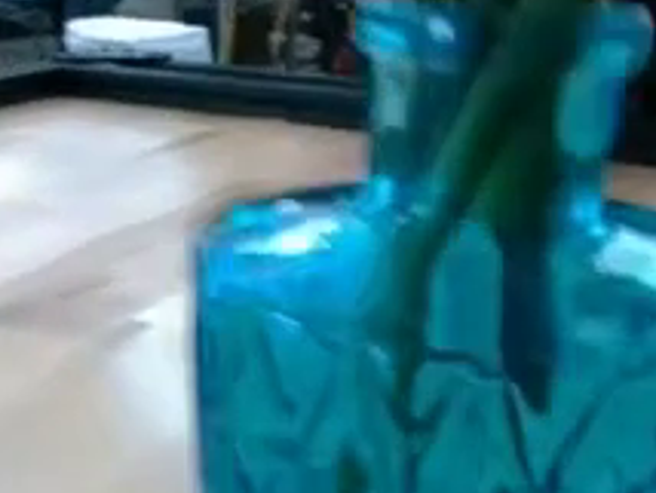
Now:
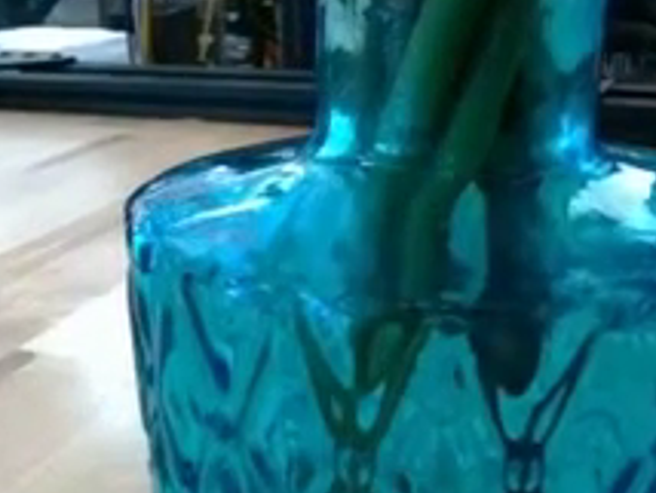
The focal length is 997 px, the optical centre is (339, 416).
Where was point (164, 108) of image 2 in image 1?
[250, 108]
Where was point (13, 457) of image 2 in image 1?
[135, 412]
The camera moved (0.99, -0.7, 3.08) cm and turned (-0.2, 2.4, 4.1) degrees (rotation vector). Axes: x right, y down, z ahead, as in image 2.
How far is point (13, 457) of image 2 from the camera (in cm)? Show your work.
Same point in image 1: (135, 412)
Lens distortion: small
With the camera's turn undone = (135, 412) rotated by (0.2, -2.4, -4.1) degrees = (91, 425)
Parallax in x = 91 - 13 = 78 px
Pixels from centre = 91 - 339 = -248 px
Depth = (focal length * move right - pixels from centre * move ahead) / parallax = (997 * 0.99 - (-248) * 3.08) / 78 = (987.03 - (-763.84)) / 78 = 1750.87 / 78 = 22.4 cm
